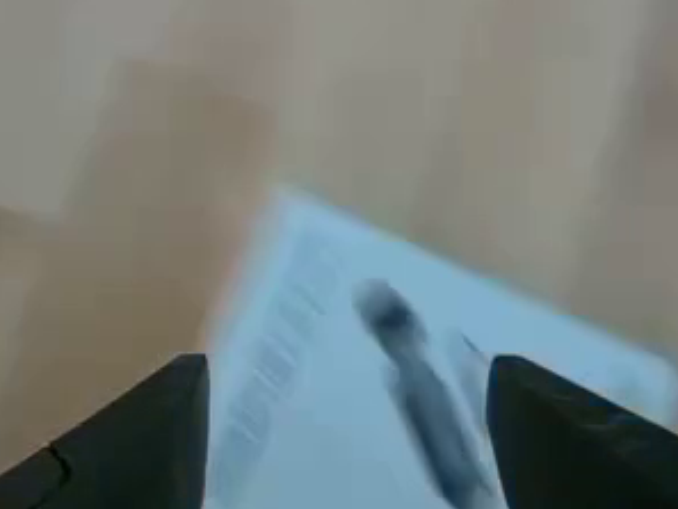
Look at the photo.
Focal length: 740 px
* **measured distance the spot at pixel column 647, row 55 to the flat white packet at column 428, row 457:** 13.2 centimetres
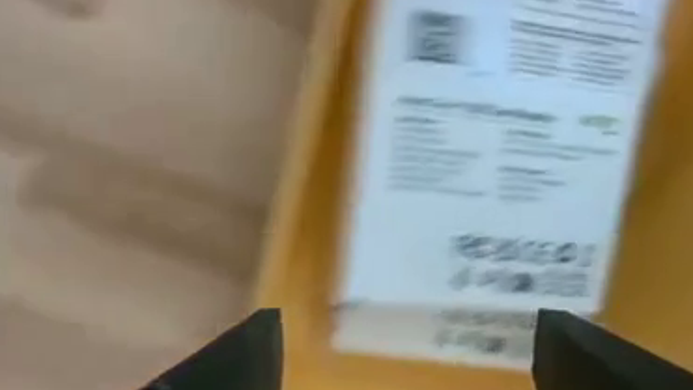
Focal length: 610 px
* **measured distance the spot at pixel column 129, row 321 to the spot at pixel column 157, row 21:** 9.4 centimetres
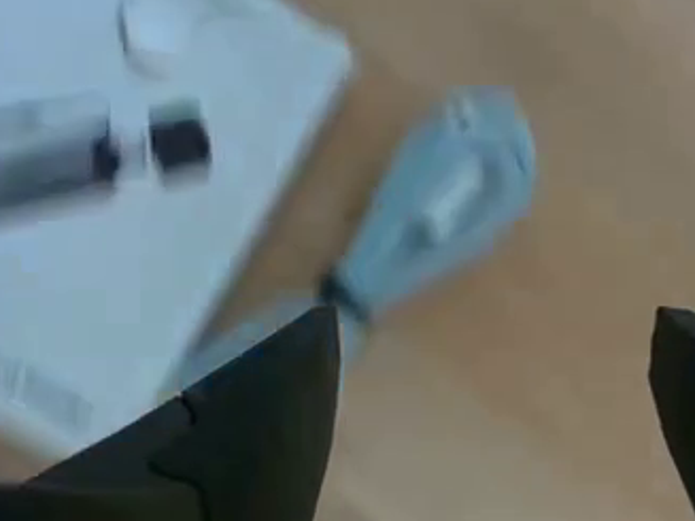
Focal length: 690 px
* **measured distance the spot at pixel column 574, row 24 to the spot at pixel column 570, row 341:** 6.9 centimetres
